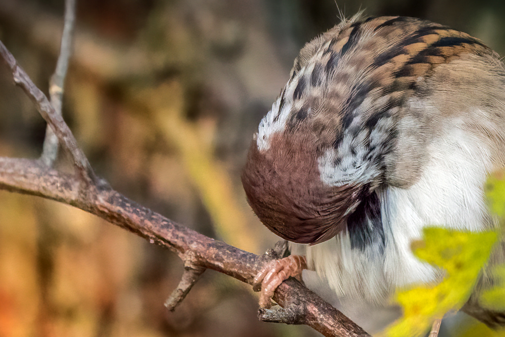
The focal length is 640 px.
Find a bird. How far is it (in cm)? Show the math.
Position in the image: (387, 159)
Opposite edges: (330, 286), (447, 26)
Span in pixels = √((447 − 330)² + (286 − 26)²) = 285 px
Real span ≈ 7.2 cm
Depth = focal length × real span / span in pixels = 640 × 7.2 / 285 = 16.2 cm
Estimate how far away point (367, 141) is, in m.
0.153
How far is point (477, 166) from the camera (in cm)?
16.2
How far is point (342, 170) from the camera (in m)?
0.147
